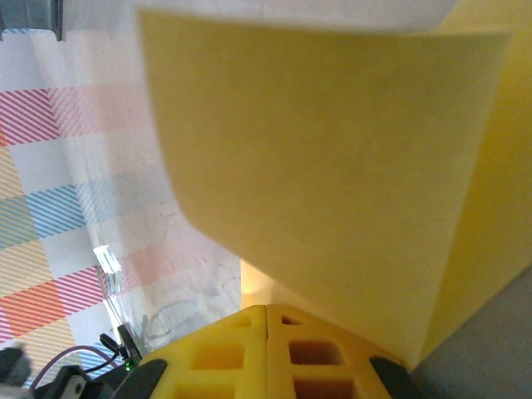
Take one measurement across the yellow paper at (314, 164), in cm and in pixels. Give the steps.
Actual size ≈ 6.1 cm
Edge pixels: (306, 300), (323, 30)
Apparent size = √((323 − 306)² + (300 − 30)²) = 271 px
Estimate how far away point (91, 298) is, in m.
0.673
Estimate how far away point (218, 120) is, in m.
0.095
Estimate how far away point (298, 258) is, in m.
0.081
